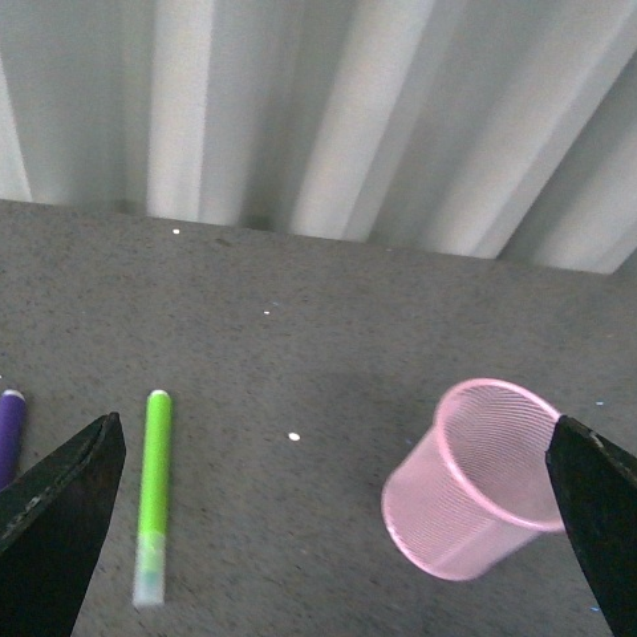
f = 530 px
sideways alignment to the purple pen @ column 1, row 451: 0.176 meters left
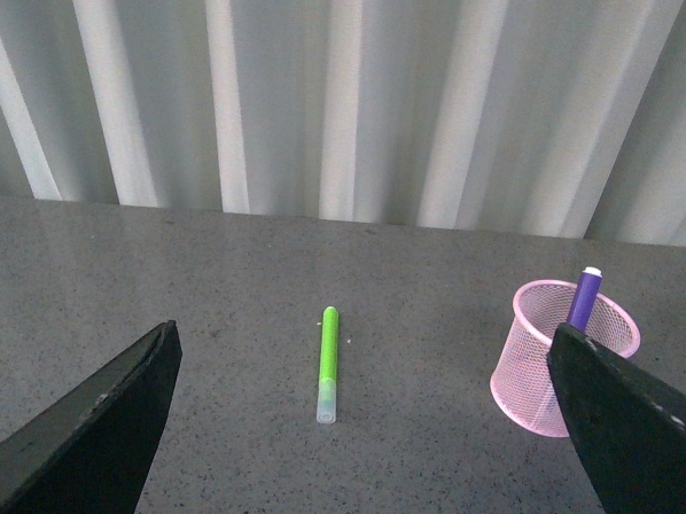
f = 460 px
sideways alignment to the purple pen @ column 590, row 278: 0.211 meters right
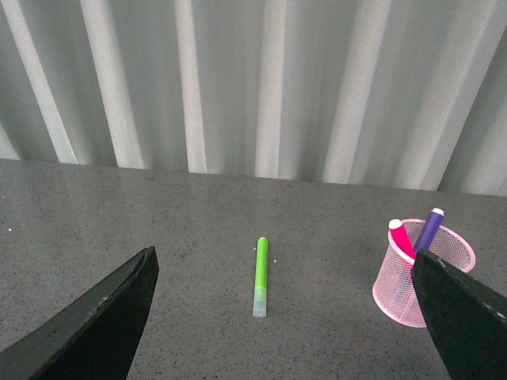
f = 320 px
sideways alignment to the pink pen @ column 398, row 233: 0.164 meters right
